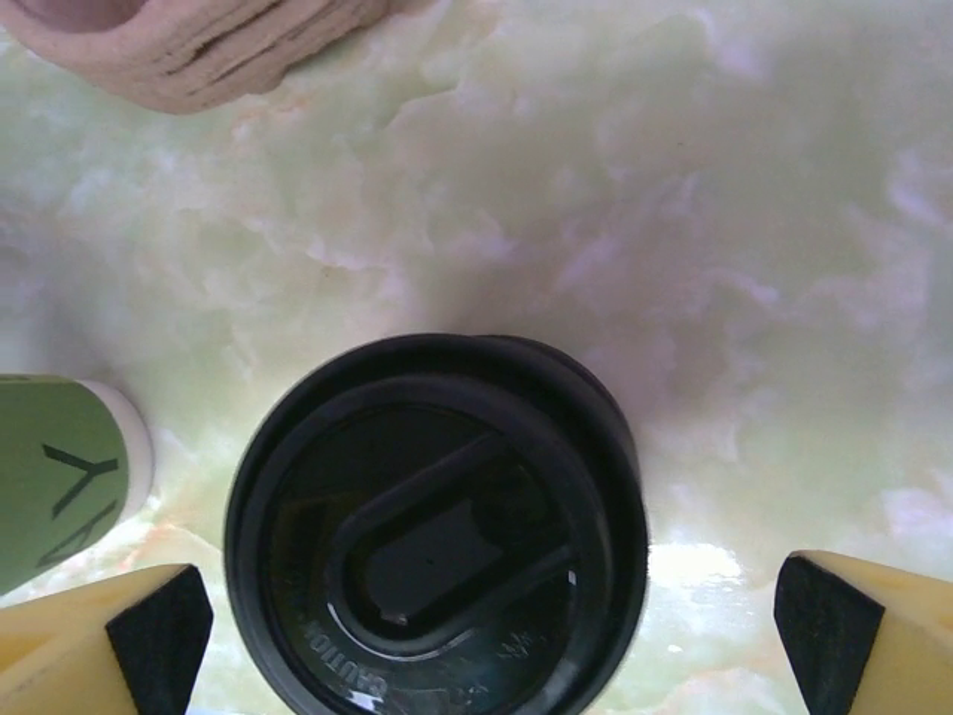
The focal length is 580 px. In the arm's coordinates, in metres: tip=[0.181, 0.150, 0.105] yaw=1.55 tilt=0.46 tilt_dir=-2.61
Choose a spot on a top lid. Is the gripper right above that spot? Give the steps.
Top lid: pixel (440, 536)
Going straight down, the gripper lands at: (518, 537)
Offset right in the picture ≈ -0.016 m
Offset up in the picture ≈ 0.000 m
Picture right, in the arm's axes = (cos(yaw), sin(yaw)) = (cos(1.55), sin(1.55)) = (0.021, 1.000)
Picture up, in the arm's axes = (-sin(yaw), cos(yaw)) = (-1.000, 0.021)
Move = offset right * picture right + offset up * picture up = -0.016 * (0.021, 1.000) + 0.000 * (-1.000, 0.021) = (0.000, -0.016) m
New position = tip + move = (0.181, 0.150) + (0.000, -0.016) = (0.181, 0.134) m
Distance to move = sqrt(0.000^2 + (-0.016)^2) = 0.016 m
Lined up (within 0.02 m)? 0.016 < 0.02, so yes
